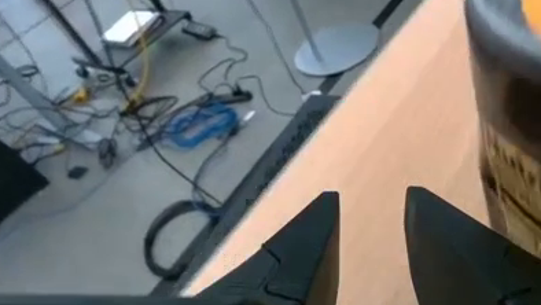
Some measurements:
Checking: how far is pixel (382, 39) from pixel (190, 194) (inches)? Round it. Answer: Roughly 40 in.
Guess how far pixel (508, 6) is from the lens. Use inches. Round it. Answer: Somewhere near 2 in.
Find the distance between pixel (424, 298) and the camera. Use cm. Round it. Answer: About 9 cm.
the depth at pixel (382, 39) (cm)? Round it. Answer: Estimated at 188 cm.
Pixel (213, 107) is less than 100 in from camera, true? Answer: Yes
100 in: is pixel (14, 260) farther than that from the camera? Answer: No
